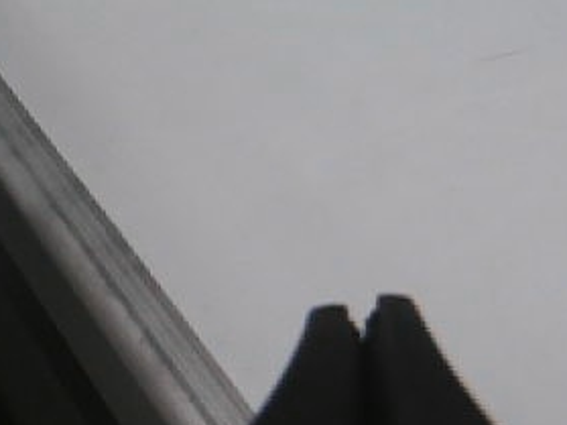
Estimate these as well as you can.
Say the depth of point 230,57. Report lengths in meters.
About 0.335 m
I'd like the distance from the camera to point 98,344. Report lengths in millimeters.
About 298 mm
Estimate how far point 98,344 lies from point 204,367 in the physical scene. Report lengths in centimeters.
About 3.3 cm
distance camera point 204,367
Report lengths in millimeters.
About 287 mm
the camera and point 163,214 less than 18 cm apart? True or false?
False
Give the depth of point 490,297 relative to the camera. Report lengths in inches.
About 10.8 in
